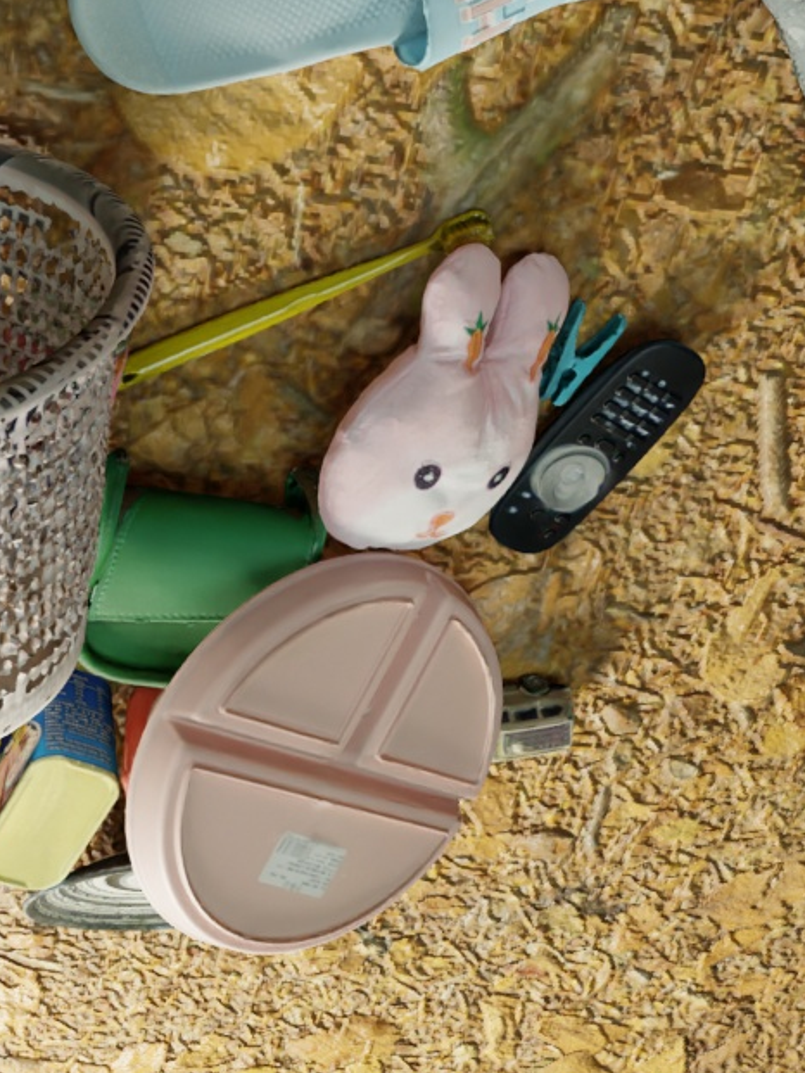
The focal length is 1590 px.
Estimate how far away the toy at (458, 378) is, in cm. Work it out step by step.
Edges: (545, 253), (360, 550)
Physical span ≈ 16.6 cm
Apparent span = √((545 − 360)² + (550 − 253)²) = 350 px
Depth = focal length × physical span ÷ apparent span = 1590 × 16.6 ÷ 350 = 75.4 cm
